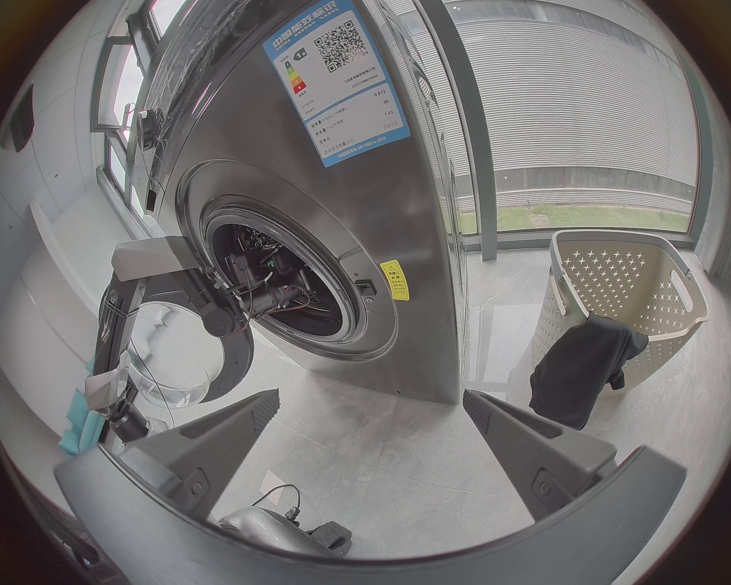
(1) How much extra depth does the surface at [302, 417] have over the surface at [425, 359]?
Solution: 30.8 centimeters
(2) In this image, is the surface at [479, 287] over 100 centimeters away from the camera? Yes or no?
Solution: no
(3) How big is the depth gap between the surface at [417, 416] and the surface at [309, 183]?
Solution: 34.8 centimeters
(4) Estimate how far from the lens the surface at [536, 238] is.
Solution: 71.6 centimeters
(5) What's the range from the camera to the surface at [503, 283]?
Solution: 69.0 centimeters
(6) Report the point-to-point distance between the surface at [302, 417] and the surface at [536, 238].
Solution: 122.4 centimeters
(7) For the log: distance between the surface at [479, 287] and the surface at [425, 359]?
Solution: 56.8 centimeters
